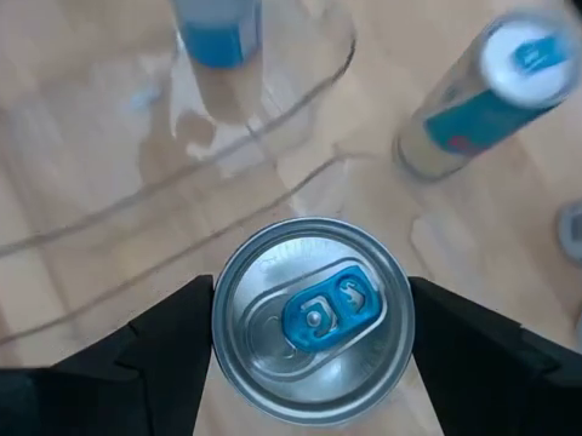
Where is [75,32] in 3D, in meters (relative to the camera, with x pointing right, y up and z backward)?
(-0.184, 0.159, -0.326)

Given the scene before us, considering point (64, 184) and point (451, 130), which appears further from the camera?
point (64, 184)

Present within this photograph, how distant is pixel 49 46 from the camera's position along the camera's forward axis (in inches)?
12.68

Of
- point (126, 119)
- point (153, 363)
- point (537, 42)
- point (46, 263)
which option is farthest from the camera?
point (126, 119)

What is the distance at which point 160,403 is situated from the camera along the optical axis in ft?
0.208

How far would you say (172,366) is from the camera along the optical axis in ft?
0.223

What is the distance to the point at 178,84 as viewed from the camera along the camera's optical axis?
322 millimetres

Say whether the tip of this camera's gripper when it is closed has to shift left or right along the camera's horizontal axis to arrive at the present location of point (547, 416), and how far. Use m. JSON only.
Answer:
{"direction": "right", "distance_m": 0.031}

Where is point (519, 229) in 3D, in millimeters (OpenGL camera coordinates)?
(179, -9, -314)

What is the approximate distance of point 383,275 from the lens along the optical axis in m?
0.101

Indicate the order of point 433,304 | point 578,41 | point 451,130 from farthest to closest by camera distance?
point 578,41 → point 451,130 → point 433,304

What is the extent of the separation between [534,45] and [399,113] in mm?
136

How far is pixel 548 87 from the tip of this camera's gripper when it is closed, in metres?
0.164

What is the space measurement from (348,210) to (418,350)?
0.219 metres

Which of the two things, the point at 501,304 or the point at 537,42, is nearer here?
the point at 537,42

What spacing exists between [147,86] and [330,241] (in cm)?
27.9

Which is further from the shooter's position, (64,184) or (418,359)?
(64,184)

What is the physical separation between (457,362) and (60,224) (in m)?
0.305

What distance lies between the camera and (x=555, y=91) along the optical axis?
191mm

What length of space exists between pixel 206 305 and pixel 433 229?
25.7cm

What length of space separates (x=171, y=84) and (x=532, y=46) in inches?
9.94

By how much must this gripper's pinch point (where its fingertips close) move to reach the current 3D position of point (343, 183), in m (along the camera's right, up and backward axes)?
(0.036, 0.046, -0.204)

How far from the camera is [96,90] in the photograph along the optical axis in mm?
317

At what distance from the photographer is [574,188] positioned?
32.2 cm

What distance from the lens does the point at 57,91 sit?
0.315 metres

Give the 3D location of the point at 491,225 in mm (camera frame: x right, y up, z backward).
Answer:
(157, -6, -313)

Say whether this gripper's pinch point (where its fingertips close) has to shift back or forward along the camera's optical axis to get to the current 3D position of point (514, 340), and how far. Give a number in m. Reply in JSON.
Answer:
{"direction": "back", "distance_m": 0.039}
